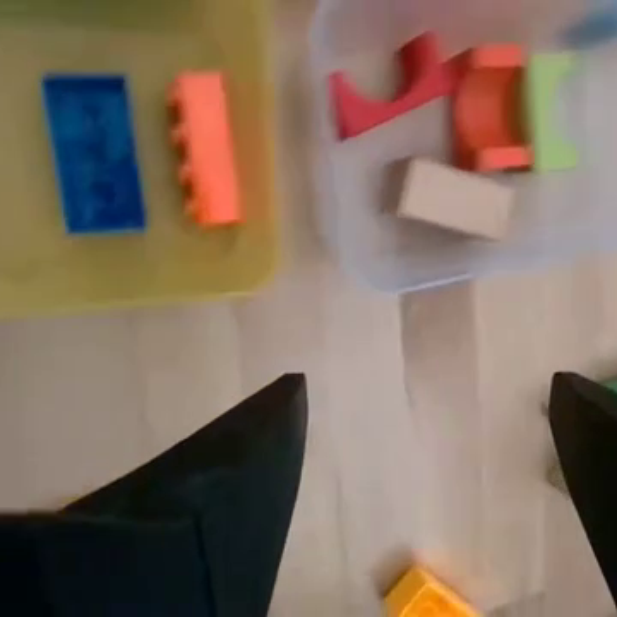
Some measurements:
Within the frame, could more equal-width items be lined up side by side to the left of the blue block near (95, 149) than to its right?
No
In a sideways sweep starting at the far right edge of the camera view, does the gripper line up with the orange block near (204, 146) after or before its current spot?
After
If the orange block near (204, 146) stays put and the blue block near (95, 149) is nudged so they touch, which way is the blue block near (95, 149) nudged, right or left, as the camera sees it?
Right
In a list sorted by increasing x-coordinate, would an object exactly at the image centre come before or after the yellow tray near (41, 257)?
After
